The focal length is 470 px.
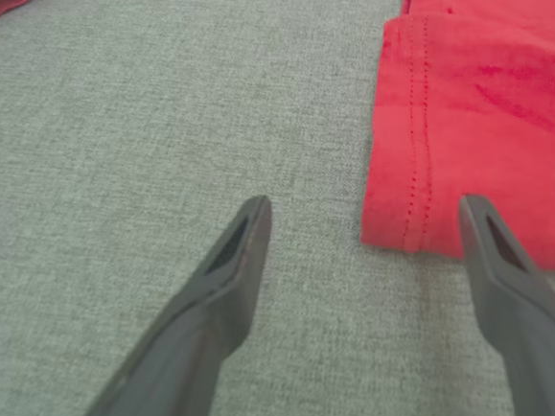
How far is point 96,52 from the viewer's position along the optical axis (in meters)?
0.20

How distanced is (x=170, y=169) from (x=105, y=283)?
0.137 feet

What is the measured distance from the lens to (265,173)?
158 millimetres

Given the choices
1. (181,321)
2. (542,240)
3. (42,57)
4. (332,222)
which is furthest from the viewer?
(42,57)

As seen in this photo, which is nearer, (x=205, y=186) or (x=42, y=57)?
(x=205, y=186)

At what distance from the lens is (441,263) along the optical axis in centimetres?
13.3

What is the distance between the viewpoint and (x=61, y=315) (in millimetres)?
142

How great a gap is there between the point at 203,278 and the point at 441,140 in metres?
0.09

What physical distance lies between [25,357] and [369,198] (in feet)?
0.34

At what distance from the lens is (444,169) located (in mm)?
133

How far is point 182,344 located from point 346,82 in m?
0.13

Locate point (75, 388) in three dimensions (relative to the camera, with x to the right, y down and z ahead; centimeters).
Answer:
(-5.2, 4.7, 13.2)

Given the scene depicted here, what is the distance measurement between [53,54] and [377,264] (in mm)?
161

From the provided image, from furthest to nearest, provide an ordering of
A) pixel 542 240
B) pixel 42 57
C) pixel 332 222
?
pixel 42 57
pixel 332 222
pixel 542 240

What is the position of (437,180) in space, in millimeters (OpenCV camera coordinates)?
(46, -8, 131)

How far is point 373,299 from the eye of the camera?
13.1 cm

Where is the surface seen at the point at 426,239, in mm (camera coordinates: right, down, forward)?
(43, 9, 131)

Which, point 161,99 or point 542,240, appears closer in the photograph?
point 542,240

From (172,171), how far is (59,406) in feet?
0.24

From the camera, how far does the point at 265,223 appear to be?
0.11 meters

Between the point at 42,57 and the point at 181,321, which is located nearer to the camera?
the point at 181,321

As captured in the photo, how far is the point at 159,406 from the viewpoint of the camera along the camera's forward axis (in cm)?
6.8

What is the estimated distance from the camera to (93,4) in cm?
22.8
